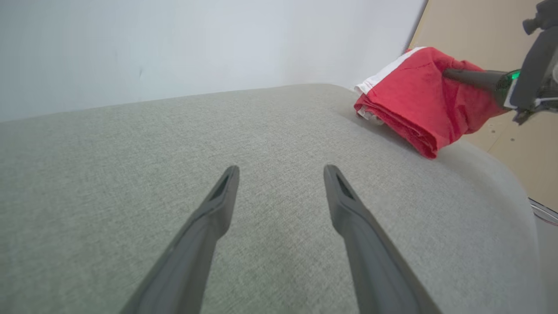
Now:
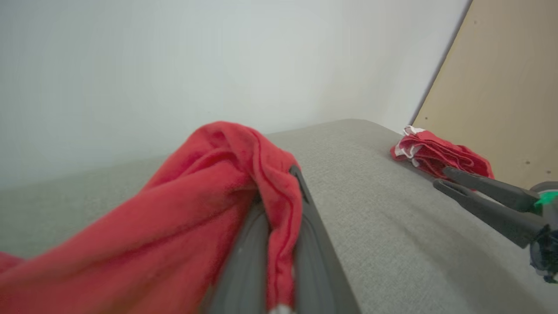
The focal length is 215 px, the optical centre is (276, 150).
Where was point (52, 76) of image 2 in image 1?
out of view
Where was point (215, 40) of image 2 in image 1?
out of view
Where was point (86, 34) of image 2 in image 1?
out of view
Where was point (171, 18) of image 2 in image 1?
out of view
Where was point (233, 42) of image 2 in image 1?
out of view
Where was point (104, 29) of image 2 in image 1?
out of view
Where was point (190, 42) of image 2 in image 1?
out of view
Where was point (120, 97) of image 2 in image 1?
[56, 54]
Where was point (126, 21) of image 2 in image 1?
out of view
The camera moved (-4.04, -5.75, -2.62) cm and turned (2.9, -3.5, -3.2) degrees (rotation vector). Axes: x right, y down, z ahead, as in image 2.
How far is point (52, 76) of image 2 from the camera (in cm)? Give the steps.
Same point in image 1: out of view, so can't triangulate
Depth ~ 28.9 cm
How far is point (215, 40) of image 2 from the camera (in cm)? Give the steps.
Same point in image 1: out of view, so can't triangulate
Depth ~ 40.9 cm
